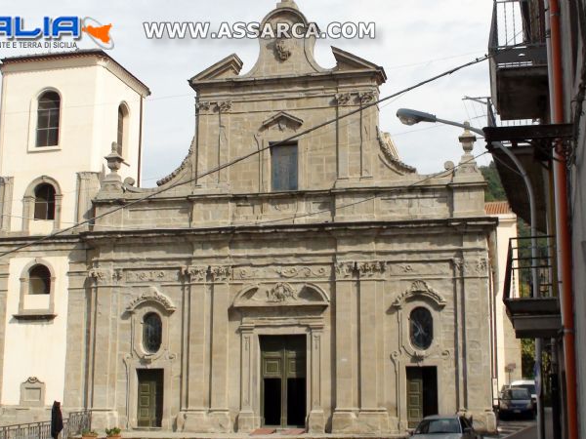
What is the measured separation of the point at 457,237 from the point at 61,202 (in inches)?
590

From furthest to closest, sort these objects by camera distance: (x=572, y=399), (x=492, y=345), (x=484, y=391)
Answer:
1. (x=492, y=345)
2. (x=484, y=391)
3. (x=572, y=399)

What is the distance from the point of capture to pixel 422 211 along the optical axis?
28.7 metres

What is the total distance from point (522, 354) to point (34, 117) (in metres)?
37.1

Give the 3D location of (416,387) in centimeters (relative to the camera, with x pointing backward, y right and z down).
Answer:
(-2770, 407, 555)

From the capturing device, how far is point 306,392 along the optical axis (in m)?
28.6

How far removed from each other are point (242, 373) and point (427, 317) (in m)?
6.58

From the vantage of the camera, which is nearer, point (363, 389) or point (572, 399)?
point (572, 399)

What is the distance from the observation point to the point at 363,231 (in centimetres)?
2875

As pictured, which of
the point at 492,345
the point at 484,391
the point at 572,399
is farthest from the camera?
the point at 492,345

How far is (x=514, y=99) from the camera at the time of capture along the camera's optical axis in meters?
13.5

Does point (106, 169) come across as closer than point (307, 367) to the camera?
No

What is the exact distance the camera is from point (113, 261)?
31.0 meters

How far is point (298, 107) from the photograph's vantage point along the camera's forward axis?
3055cm

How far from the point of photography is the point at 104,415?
29.6m

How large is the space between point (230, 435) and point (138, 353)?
189 inches

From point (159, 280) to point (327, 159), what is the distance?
7.42 meters

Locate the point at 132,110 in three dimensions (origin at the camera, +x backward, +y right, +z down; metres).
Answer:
(-35.40, -6.66, -4.52)

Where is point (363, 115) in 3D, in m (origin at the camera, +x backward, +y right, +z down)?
(-29.70, 2.49, -3.66)

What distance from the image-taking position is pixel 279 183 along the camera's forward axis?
3048 cm

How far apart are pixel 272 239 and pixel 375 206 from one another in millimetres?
3774

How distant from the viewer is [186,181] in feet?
102

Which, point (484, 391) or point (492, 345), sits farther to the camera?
point (492, 345)
